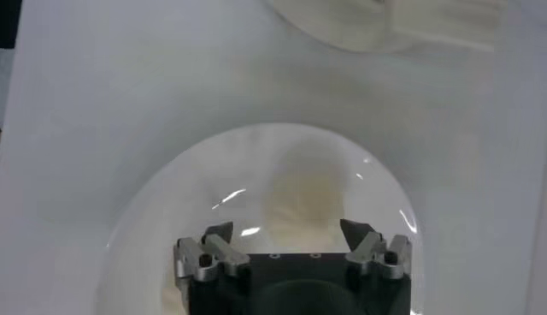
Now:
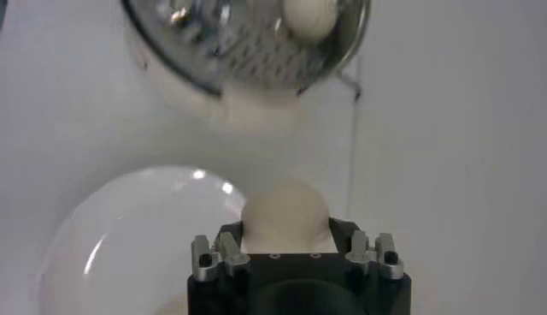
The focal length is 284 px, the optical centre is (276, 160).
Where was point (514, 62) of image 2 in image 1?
out of view
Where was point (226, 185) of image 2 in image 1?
[366, 161]
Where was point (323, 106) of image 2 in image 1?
[511, 40]
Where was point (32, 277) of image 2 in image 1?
[94, 282]
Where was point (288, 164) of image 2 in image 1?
[451, 133]
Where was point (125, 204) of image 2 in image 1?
[217, 183]
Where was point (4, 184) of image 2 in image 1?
[55, 144]
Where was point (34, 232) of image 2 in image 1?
[94, 217]
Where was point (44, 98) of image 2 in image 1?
[104, 14]
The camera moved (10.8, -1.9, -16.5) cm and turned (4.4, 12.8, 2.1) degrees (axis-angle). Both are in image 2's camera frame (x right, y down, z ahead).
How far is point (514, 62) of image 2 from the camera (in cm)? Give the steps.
In image 1: out of view, so can't triangulate
Estimated depth ≈ 38.6 cm
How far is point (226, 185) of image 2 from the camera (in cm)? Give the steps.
In image 1: (366, 161)
Lens distortion: small
With the camera's turn undone = (366, 161) rotated by (-4.4, -12.8, -2.1) degrees = (300, 180)
Disparity in x = 300 - 226 = 74 px
Pixels from centre = 300 - 276 = 24 px
Depth = (focal length * move right - pixels from centre * move ahead) / disparity = (284 * 10.8 - 24 * (-16.5)) / 74 = (3067.2 - (-396)) / 74 = 3463.2 / 74 = 46.8 cm
